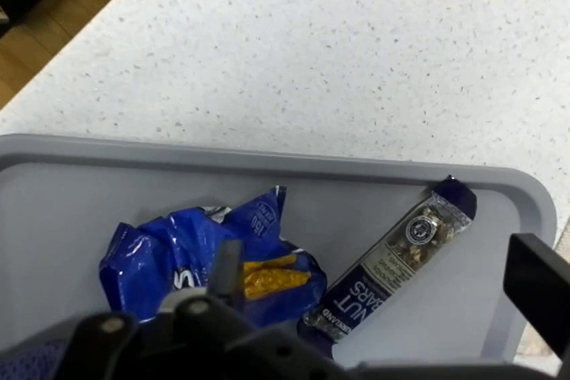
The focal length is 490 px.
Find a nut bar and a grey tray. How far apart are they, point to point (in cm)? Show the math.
Nut bar: at (386, 267), depth ≈ 33.8 cm
Grey tray: at (38, 226), depth ≈ 31.0 cm
Offset across the image ≈ 22.7 cm
Depth offset = 33.8 − 31.0 = 2.8 cm
Total distance = √(offset across the image² + depth offset²) = √(22.7² + 2.8²) = 22.9 cm
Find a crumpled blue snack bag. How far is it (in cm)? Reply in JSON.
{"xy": [152, 259], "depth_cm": 28.2}
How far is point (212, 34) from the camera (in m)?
0.287
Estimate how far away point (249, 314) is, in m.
0.291
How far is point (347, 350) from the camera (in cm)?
38.8
